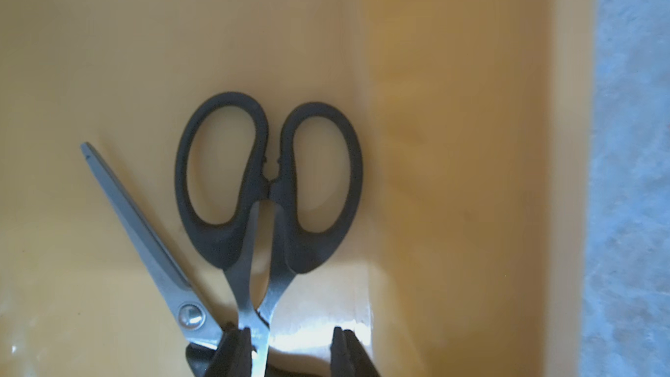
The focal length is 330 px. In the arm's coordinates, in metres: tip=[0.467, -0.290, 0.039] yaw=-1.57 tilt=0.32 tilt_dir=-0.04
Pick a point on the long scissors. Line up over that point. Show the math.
Long scissors: pixel (301, 248)
Going straight down, the gripper lands at: (294, 297)
Error right in the image: about 0.002 m
Error up in the image: about 0.018 m
Image right, in the arm's axes = (cos(yaw), sin(yaw)) = (cos(-1.57), sin(-1.57)) = (0.001, -1.000)
Image up, in the arm's axes = (-sin(yaw), cos(yaw)) = (1.000, 0.001)
Move = error right * image right + error up * image up = 0.002 * (0.001, -1.000) + 0.018 * (1.000, 0.001) = (0.018, -0.002) m
Target = tip + move = (0.467, -0.290) + (0.018, -0.002) = (0.485, -0.292) m
Length of the move = sqrt(0.018^2 + (-0.002)^2) = 0.018 m
Lined up already (within 0.02 m)? 0.018 < 0.02, so yes
